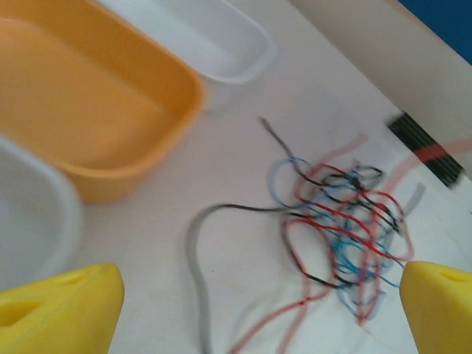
> What side-to-side motion aligns the claw with the orange plastic tub at 97,98?
(a) left by 6in (b) right by 6in
(a)
> What side-to-side motion aligns the claw with the rounded white plastic tray at 41,224?
(a) left by 6in (b) right by 6in
(a)
> If the gripper moves 20in in the direction it points, is it still short of the orange plastic tub at 97,98, or not?
(a) No (b) Yes
(a)
> How far ahead along the tool axis is the rounded white plastic tray at 41,224 from the TCP?
(a) 4in (b) 7in
(a)
